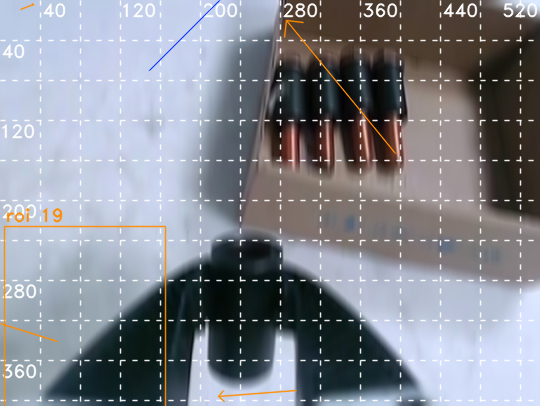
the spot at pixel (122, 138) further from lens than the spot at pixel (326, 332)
yes
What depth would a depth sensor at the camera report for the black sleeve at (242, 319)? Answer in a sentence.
The scene depth at the black sleeve at (242, 319) is 122 mm.
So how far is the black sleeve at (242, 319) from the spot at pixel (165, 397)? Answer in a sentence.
In the real scene, the black sleeve at (242, 319) and the spot at pixel (165, 397) are separated by 41 mm, point to point.
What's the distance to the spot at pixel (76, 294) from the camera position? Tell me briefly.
The depth of the spot at pixel (76, 294) is 186 mm.
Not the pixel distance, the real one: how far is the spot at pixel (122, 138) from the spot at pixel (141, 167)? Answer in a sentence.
The direct distance between the spot at pixel (122, 138) and the spot at pixel (141, 167) works out to 20 mm.
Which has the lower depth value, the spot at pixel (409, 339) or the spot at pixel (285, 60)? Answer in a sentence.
Comparing the spot at pixel (409, 339) and the spot at pixel (285, 60), the smaller distance from the camera belongs to the spot at pixel (409, 339).
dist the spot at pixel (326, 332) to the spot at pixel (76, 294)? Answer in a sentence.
The distance from the spot at pixel (326, 332) to the spot at pixel (76, 294) is 125 mm.
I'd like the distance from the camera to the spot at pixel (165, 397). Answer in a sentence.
The spot at pixel (165, 397) appears at a camera distance of 82 mm.
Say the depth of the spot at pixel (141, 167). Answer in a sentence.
In camera coordinates, the spot at pixel (141, 167) has a depth of 223 mm.
